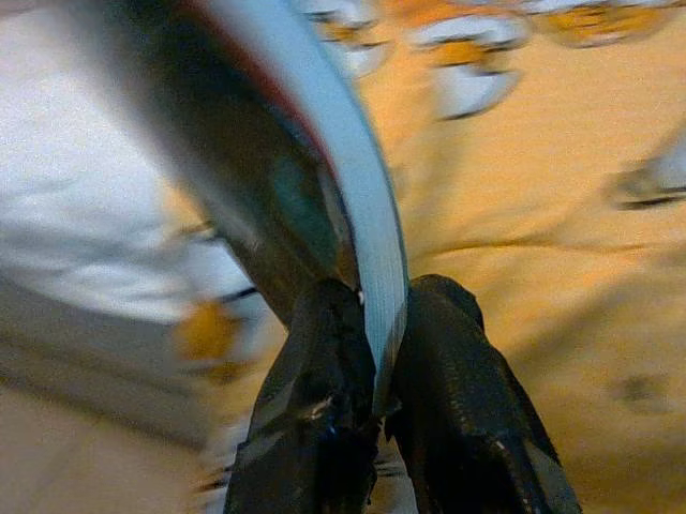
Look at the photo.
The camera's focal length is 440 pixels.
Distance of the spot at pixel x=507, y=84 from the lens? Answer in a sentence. I'd say 42.9cm.
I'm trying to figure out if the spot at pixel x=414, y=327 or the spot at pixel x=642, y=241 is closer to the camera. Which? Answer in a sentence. The spot at pixel x=414, y=327 is nearer.
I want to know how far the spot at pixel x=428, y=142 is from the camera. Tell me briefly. Looks like 36.9cm.
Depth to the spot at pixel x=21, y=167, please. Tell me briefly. Around 52.0cm.
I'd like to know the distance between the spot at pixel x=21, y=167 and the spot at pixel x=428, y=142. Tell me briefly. roughly 48.2cm
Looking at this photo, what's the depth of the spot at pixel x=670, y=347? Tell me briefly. Looks like 25.8cm.
